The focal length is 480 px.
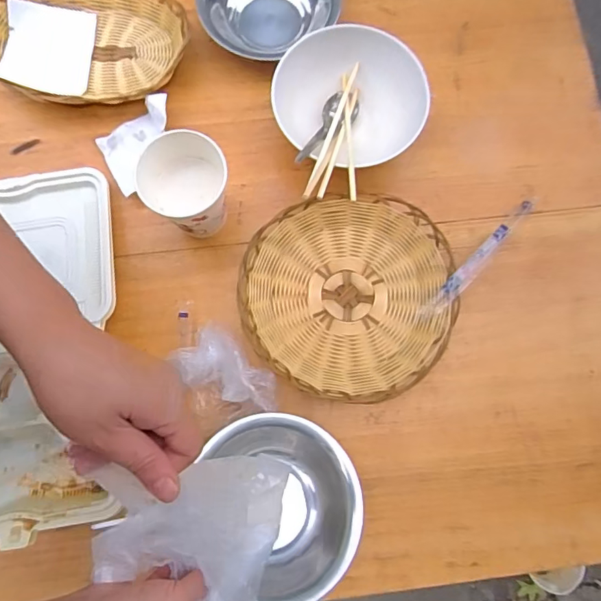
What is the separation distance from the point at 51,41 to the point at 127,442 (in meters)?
0.586

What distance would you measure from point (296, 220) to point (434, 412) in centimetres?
26.1

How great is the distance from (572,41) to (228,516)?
70.0 cm

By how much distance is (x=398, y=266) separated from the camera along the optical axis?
535mm

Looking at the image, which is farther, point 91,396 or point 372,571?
point 372,571

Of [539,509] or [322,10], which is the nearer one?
[539,509]

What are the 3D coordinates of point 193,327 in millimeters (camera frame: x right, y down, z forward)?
(-119, 30, 530)

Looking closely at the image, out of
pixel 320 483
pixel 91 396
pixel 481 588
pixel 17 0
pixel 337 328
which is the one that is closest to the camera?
pixel 91 396

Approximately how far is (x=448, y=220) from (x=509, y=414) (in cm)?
23.0

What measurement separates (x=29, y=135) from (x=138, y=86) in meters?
0.147

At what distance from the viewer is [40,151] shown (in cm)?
57.8

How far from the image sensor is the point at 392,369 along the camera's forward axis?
1.667ft

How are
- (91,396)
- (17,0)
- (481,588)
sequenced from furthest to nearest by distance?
(481,588) → (17,0) → (91,396)

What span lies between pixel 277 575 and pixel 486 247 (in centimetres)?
39.8

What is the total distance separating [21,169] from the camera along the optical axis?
0.576 m

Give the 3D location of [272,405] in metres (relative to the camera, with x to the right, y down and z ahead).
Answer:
(-0.029, 0.108, 0.495)

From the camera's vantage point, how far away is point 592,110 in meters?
0.605

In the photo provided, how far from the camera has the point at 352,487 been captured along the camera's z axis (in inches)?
18.48

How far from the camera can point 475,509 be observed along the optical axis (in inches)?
20.09

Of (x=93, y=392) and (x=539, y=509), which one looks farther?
(x=539, y=509)

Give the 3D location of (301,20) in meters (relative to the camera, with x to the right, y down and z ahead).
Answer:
(0.001, -0.350, 0.598)

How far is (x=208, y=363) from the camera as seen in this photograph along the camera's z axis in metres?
0.493

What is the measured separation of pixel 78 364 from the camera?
0.260m
